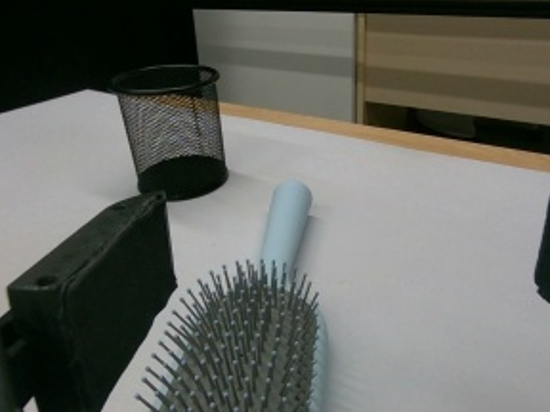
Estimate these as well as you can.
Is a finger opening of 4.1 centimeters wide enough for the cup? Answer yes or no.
no

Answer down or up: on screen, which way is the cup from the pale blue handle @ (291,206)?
up

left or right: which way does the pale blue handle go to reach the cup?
left

